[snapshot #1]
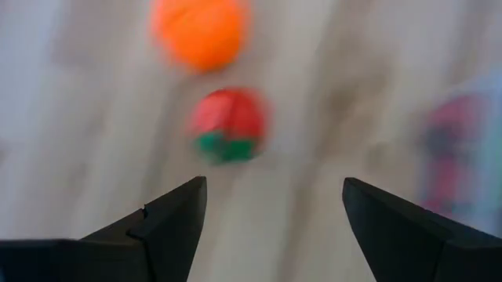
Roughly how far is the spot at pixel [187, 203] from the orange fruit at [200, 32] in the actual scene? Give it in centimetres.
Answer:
9.1 cm
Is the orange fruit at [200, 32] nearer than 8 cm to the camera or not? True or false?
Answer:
False
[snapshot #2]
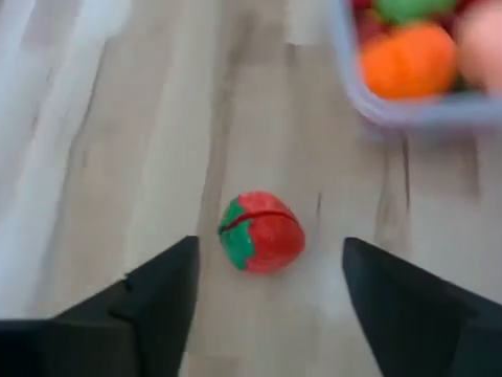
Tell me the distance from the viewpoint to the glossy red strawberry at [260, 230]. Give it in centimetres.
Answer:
17.6 cm
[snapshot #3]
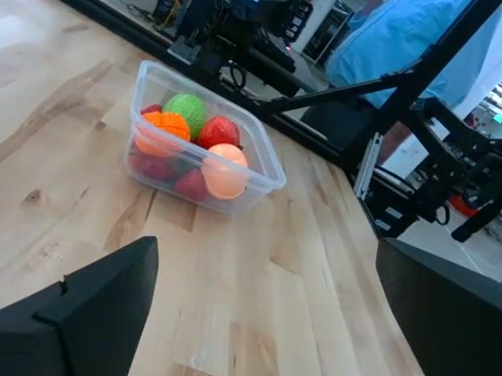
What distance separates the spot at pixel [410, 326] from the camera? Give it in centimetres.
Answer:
9.1 cm
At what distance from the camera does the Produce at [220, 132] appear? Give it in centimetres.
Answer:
39.9 cm
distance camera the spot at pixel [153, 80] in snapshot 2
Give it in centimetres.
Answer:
25.5 cm
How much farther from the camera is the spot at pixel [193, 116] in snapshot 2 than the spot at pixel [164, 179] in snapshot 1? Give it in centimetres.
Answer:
8.1 cm
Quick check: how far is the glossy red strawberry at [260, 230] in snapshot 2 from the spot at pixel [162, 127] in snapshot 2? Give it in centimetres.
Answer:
11.6 cm
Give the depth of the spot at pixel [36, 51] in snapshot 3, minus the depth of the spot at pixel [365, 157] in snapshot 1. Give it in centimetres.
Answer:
18.2 cm
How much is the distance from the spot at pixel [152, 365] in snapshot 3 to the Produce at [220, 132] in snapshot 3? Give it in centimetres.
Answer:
25.8 cm
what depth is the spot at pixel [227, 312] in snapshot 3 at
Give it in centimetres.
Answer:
26.3 cm
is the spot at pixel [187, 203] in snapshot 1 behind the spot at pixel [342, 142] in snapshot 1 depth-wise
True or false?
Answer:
False
